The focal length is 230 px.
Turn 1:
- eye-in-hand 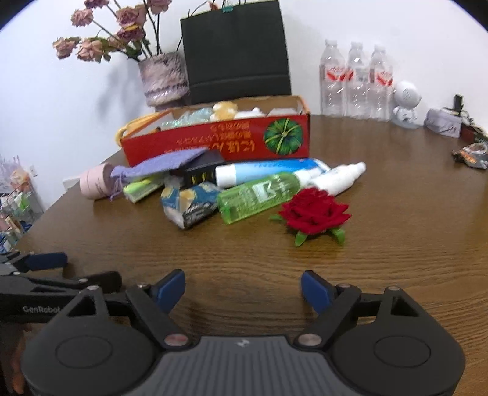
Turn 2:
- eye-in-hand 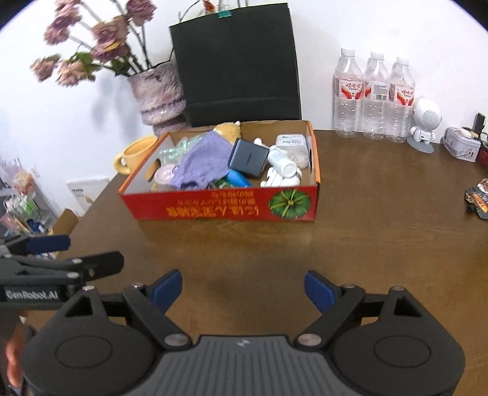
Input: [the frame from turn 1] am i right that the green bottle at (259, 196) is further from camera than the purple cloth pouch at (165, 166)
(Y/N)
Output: N.
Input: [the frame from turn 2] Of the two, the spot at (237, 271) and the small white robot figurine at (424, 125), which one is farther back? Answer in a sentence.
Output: The small white robot figurine at (424, 125) is further.
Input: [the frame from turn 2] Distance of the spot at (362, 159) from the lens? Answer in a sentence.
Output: It's roughly 42.7 centimeters from the lens.
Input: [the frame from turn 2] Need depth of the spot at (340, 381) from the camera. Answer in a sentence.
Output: The spot at (340, 381) sits about 3.9 centimeters away.
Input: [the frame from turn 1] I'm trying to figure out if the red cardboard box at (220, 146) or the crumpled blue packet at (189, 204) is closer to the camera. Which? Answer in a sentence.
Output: That's the crumpled blue packet.
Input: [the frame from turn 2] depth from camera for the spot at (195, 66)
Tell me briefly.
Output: Close to 38.8 centimeters.
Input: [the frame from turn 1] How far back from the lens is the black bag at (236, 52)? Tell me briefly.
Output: Depth: 42.1 centimeters.
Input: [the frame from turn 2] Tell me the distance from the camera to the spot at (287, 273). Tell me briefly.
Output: Depth: 27.7 centimeters.
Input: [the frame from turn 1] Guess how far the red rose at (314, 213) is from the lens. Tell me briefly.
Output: Looks like 18.1 centimeters.
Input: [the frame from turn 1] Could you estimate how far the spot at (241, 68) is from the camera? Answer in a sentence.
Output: The spot at (241, 68) sits about 44.5 centimeters away.
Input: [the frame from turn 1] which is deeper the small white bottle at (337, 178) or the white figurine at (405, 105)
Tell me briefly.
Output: the white figurine
